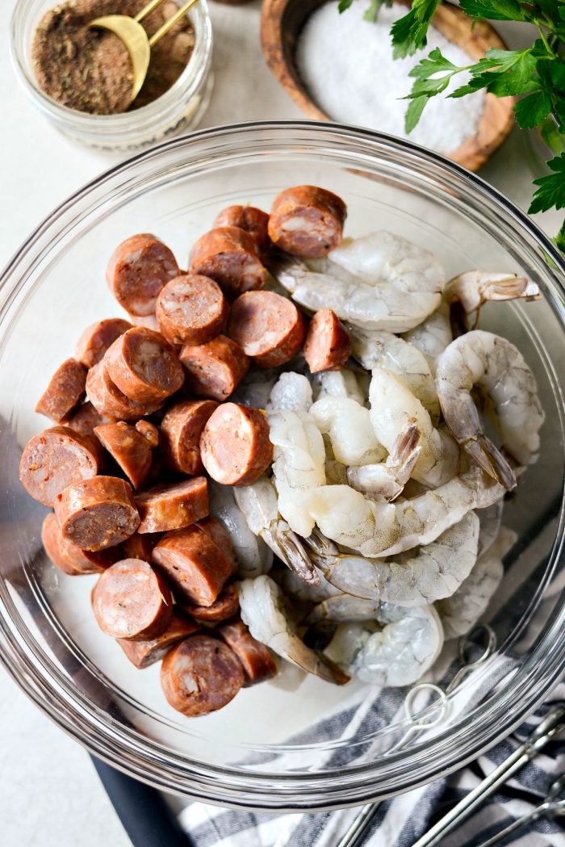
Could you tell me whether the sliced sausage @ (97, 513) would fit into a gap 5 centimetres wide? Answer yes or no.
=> yes
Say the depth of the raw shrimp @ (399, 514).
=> The depth is 43.8 centimetres.
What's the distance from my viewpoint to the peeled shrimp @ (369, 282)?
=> That's 48.1 centimetres.
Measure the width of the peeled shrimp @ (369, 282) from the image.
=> I'd estimate 3.6 centimetres.
